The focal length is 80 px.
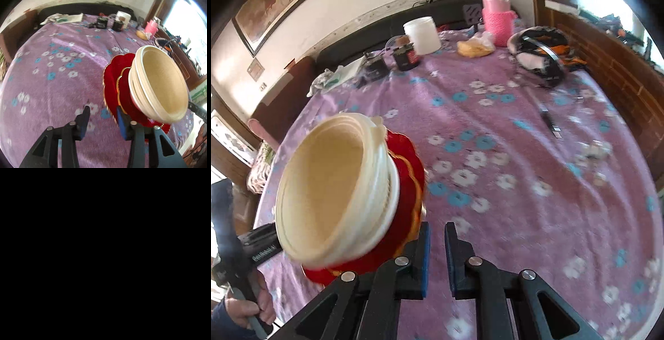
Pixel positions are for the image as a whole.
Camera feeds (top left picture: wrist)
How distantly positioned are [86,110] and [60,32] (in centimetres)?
36.1

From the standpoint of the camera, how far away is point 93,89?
0.169 m

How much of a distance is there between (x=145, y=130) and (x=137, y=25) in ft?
2.233

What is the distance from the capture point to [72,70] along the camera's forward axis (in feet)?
0.588

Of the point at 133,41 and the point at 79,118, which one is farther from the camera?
the point at 133,41

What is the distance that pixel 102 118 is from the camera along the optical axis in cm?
14.4

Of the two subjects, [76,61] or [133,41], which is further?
[133,41]

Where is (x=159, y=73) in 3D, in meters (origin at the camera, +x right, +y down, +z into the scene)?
(0.124, -0.029, 0.143)

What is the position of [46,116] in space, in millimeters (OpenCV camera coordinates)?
(-112, 58, 118)

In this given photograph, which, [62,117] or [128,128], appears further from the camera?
[62,117]

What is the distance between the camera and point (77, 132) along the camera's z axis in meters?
0.066

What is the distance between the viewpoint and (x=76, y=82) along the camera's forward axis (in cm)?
16.6

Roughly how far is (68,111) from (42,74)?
0.389 ft

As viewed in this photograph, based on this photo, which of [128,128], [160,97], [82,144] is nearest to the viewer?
[128,128]

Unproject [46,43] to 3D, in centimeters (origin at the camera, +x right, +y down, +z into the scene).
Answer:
(-21.1, -16.5, 20.9)

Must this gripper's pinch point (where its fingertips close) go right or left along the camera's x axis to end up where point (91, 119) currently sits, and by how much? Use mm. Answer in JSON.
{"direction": "left", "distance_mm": 21}

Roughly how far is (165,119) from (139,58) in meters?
0.088

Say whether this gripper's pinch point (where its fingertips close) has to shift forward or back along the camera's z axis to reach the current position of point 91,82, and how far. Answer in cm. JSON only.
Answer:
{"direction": "forward", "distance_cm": 4.4}

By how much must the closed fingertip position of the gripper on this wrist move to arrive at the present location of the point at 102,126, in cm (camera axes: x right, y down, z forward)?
(0.0, 3.9, 0.6)

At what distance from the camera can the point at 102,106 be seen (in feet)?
0.509

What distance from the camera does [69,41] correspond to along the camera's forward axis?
0.223m

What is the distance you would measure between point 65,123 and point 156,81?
20.4 centimetres

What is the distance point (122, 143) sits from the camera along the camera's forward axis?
0.407 ft

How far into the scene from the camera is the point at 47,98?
13.5 centimetres

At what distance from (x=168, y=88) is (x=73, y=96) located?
20.8 centimetres

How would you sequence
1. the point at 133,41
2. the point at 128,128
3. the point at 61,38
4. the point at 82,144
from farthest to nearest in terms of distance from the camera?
1. the point at 133,41
2. the point at 61,38
3. the point at 82,144
4. the point at 128,128

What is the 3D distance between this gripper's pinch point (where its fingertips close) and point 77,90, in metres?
0.066
